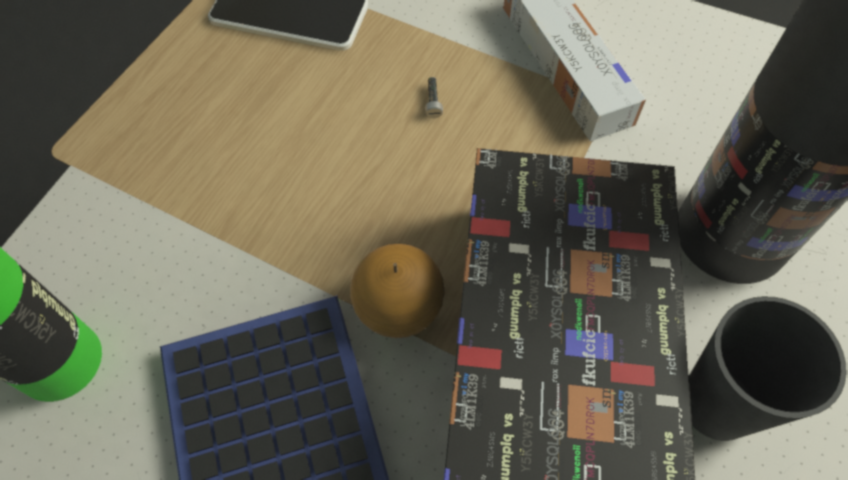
Measured from the camera, the farther of the cup seen at [766, 367] and the bolt seen at [433, 103] is the bolt.
The cup seen at [766, 367] lies at a distance from the bolt seen at [433, 103] of about 326 millimeters.
Given the point at [316, 361] and the point at [178, 156], the farther one from the lens is the point at [178, 156].
In this image, the depth of the point at [85, 105] is roughly 1441 millimeters.
The distance of the point at [316, 361] from the point at [178, 156] is about 228 millimeters.
